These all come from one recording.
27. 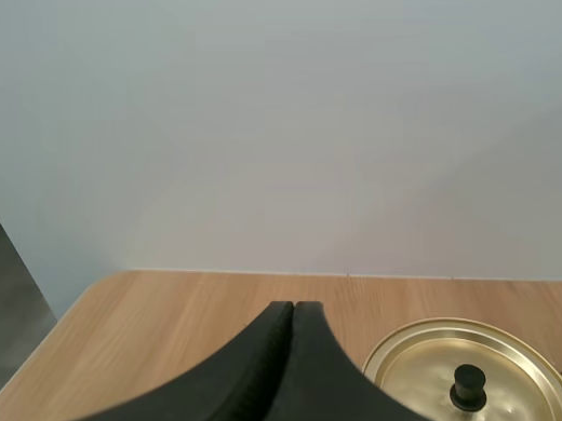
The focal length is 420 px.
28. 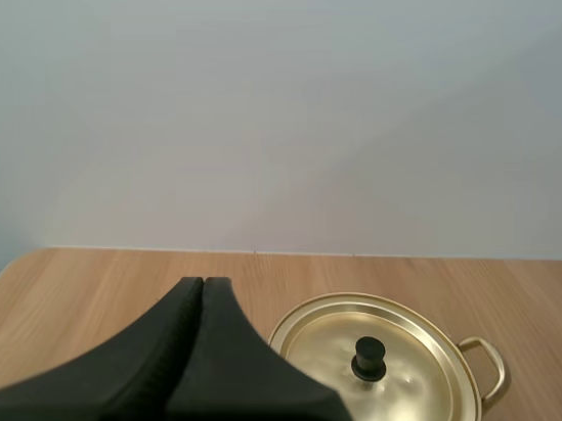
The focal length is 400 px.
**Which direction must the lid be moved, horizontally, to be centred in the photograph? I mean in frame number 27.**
Left.

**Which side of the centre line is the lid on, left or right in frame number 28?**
Right.

